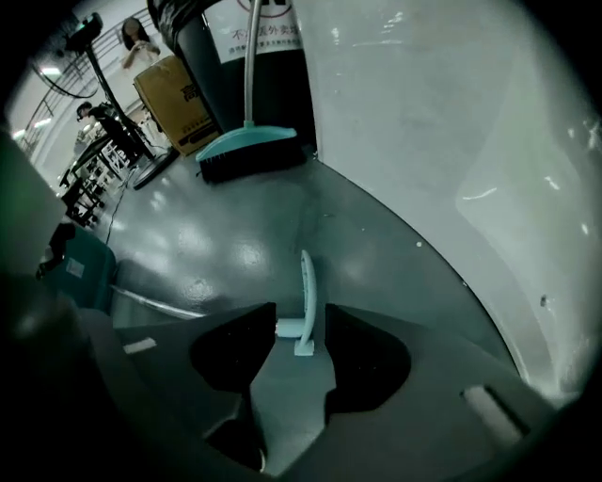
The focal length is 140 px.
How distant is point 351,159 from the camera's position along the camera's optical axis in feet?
0.768

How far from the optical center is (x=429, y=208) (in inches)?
6.14

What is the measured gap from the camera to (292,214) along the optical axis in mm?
248

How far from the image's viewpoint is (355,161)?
0.752ft

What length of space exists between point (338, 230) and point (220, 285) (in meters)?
0.205

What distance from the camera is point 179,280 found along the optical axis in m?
0.212

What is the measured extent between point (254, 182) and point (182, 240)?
8.38 inches

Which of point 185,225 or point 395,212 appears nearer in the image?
point 395,212

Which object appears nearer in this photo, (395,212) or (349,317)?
(349,317)

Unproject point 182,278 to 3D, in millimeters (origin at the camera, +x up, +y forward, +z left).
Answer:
(-76, 213, 223)

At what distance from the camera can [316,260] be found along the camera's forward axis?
199 mm

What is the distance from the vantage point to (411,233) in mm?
195

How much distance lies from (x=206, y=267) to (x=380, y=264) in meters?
0.279

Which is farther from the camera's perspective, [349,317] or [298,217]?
[298,217]

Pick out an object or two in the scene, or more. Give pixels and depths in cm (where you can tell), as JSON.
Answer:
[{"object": "brush", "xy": [249, 149], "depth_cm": 28.4}, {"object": "bin", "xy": [277, 87]}]

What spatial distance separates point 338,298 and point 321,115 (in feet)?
1.018

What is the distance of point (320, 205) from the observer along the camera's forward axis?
0.248 m

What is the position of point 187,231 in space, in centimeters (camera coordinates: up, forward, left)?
(1.5, 27.0, 26.1)
